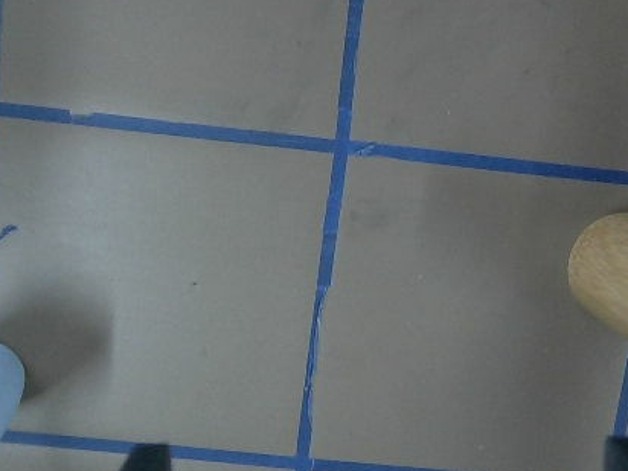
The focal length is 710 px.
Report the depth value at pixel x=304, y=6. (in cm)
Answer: approx. 48.3 centimeters
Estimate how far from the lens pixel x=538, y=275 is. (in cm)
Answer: approx. 52.0 centimeters
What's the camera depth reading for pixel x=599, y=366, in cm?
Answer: approx. 53.4 centimeters
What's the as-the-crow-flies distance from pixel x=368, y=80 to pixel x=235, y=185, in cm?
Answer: approx. 12.0 centimeters
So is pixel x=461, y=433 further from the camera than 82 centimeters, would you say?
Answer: no
